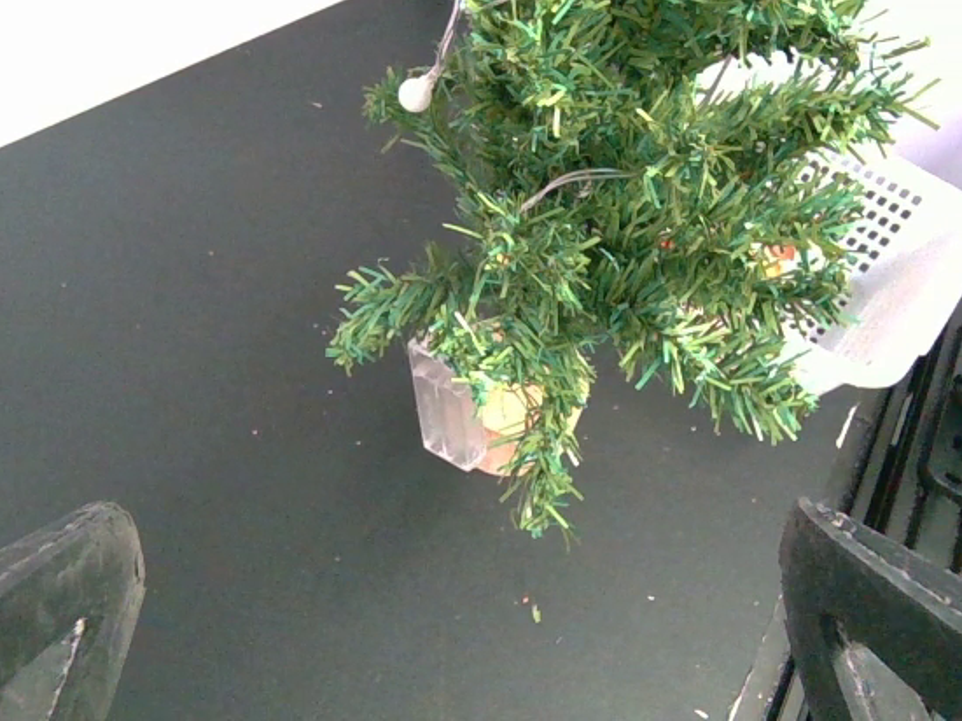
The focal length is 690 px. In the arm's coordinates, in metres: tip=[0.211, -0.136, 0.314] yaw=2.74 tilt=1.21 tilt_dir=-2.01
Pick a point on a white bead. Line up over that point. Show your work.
White bead: at (417, 90)
Going straight down, the gripper lands: below the image
Offset right in the image ≈ -0.017 m
Offset up in the image ≈ 0.249 m
Image right, in the arm's axes = (cos(yaw), sin(yaw)) = (cos(2.74), sin(2.74)) = (-0.920, 0.391)
Image up, in the arm's axes = (-sin(yaw), cos(yaw)) = (-0.391, -0.920)
Move = offset right · image right + offset up · image up = -0.017 · (-0.920, 0.391) + 0.249 · (-0.391, -0.920) = (-0.082, -0.236) m
Goal = tip + move = (0.211, -0.136) + (-0.082, -0.236) = (0.129, -0.372) m
Distance to move = √((-0.082)² + (-0.236)²) = 0.250 m
Already lined up (within 0.02 m)? 0.250 ≥ 0.02, so no
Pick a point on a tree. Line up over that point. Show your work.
Tree: at (635, 200)
Going straight down, the gripper lands: below the image
Offset right in the image ≈ 0.066 m
Offset up in the image ≈ 0.155 m
Image right, in the arm's axes = (cos(yaw), sin(yaw)) = (cos(2.74), sin(2.74)) = (-0.920, 0.391)
Image up, in the arm's axes = (-sin(yaw), cos(yaw)) = (-0.391, -0.920)
Move = offset right · image right + offset up · image up = 0.066 · (-0.920, 0.391) + 0.155 · (-0.391, -0.920) = (-0.121, -0.117) m
Goal = tip + move = (0.211, -0.136) + (-0.121, -0.117) = (0.090, -0.253) m
Distance to move = √((-0.121)² + (-0.117)²) = 0.168 m
Already lined up (within 0.02 m)? 0.168 ≥ 0.02, so no
